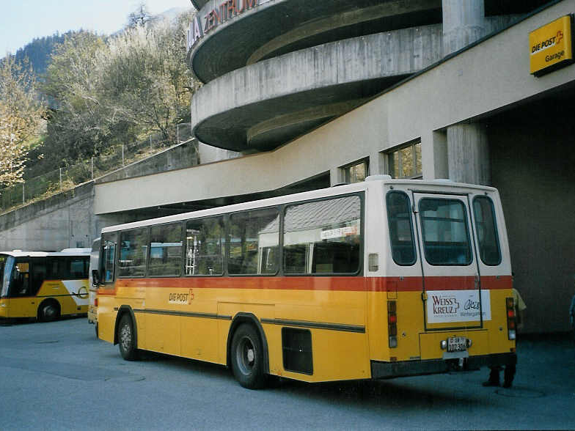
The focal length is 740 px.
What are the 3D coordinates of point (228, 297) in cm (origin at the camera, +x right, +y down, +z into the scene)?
(-92, 129, 1160)

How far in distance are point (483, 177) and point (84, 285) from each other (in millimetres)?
18260

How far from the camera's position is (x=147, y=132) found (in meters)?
56.8

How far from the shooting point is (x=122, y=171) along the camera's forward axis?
145 feet

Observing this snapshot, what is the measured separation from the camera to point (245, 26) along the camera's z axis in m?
24.4

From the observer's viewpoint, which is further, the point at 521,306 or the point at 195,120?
the point at 195,120

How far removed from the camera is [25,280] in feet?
87.7

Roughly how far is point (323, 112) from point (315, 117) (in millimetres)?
392

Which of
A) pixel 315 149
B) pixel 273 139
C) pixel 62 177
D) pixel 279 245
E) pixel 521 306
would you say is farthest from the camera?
pixel 62 177

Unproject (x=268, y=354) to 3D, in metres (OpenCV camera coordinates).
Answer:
(-0.28, 1.98, 10.54)

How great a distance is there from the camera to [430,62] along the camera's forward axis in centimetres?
1968

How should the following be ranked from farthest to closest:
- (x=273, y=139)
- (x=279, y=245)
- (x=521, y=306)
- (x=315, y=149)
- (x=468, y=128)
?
(x=273, y=139) > (x=315, y=149) > (x=468, y=128) > (x=521, y=306) > (x=279, y=245)

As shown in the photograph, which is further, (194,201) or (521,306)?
(194,201)

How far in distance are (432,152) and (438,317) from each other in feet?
25.6

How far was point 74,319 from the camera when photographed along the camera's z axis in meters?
28.0

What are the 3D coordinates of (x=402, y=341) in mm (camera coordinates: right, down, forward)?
(1335, 1463, 8615)

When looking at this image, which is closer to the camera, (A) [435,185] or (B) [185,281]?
(A) [435,185]

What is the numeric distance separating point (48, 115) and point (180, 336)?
1959 inches

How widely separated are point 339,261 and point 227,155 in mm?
29858

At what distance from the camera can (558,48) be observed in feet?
39.0

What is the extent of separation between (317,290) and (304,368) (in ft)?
3.53

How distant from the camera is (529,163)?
16.9m

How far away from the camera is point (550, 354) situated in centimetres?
1387
